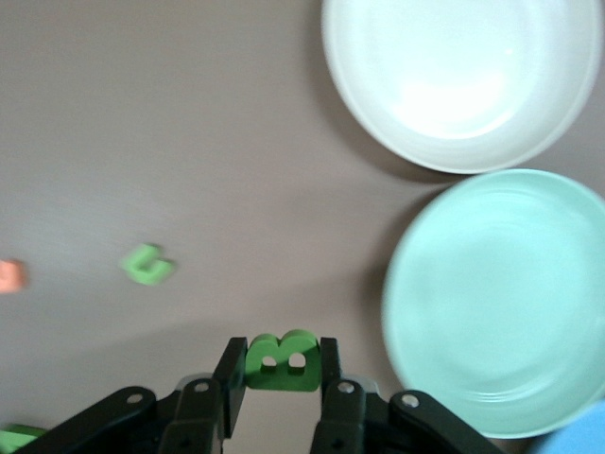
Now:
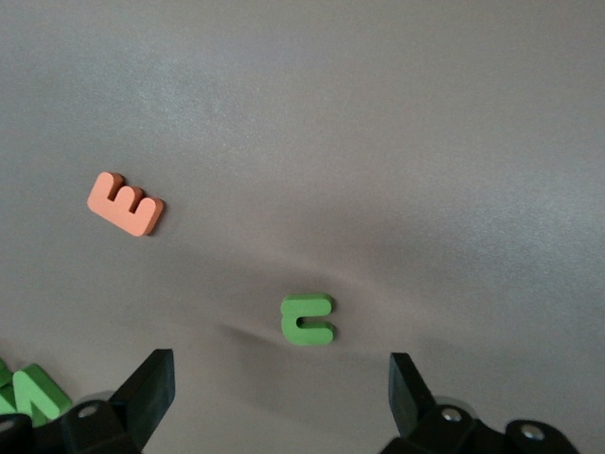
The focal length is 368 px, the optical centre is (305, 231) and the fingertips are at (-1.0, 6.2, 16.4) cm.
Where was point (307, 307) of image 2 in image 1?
[142, 256]
